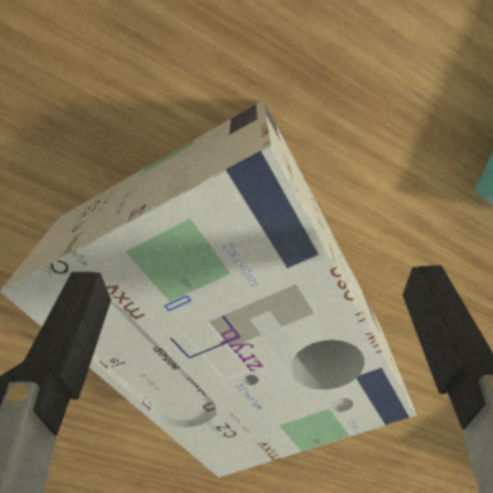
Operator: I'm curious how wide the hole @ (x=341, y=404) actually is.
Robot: 0.5 inches.
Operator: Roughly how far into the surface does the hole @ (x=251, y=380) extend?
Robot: 0.2 inches.
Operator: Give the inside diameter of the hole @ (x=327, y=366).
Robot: 1.5 inches.
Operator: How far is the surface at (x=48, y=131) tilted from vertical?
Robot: 90 deg.
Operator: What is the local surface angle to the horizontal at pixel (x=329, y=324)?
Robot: 0 deg.
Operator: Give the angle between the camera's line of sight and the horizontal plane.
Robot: 57 deg.
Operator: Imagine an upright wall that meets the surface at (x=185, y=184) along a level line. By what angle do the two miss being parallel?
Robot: 1 deg.
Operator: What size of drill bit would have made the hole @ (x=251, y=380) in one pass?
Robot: 0.3 inches.
